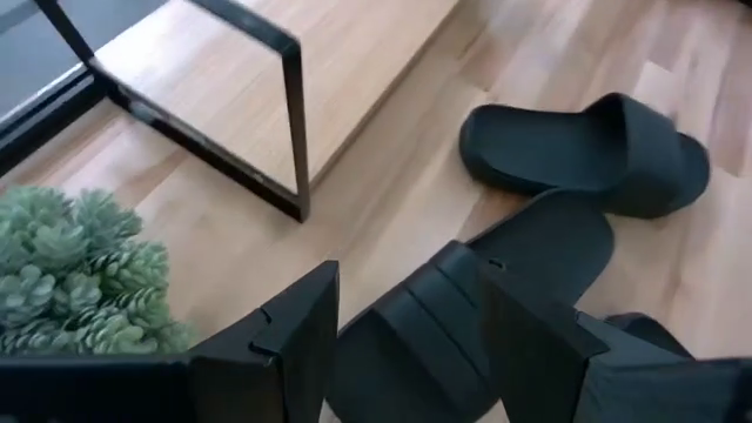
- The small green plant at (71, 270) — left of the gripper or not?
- Yep
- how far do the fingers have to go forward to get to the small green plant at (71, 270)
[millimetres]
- 55 mm
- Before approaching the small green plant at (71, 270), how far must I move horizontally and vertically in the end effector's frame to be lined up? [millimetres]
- 150 mm to the left, 27 mm down
